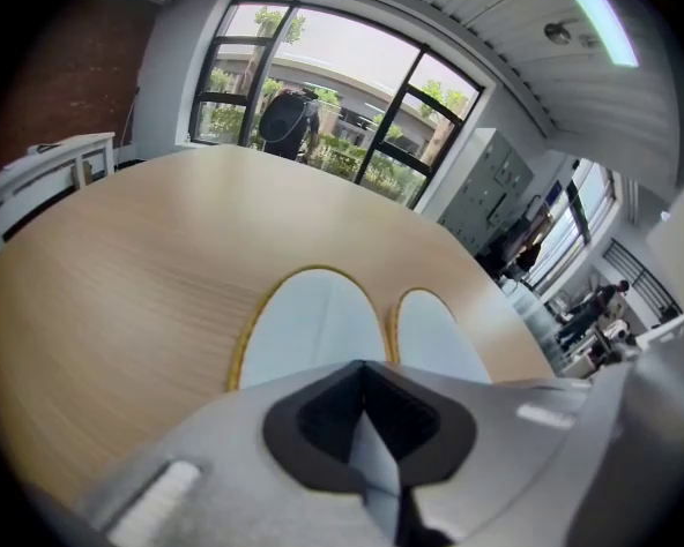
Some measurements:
1. Depth estimate for the spot at (252, 200), please.
0.25 m
2. The spot at (252, 200) is how far from the spot at (417, 149)?
2.45 m
3. distance camera the spot at (422, 150)
1.83 m
4. closest to cam between the spot at (244, 151) and the spot at (372, 182)?
The spot at (244, 151)
5. How far back from the lens is the spot at (417, 149)?
1.83 m
6. Now find how far the spot at (244, 151) is from the spot at (386, 126).
1.98 m
7. the camera and the spot at (463, 283) more than 0.18 m apart?
Yes
8. Can you tell how far the spot at (386, 126) is from the camera?
1.66 m
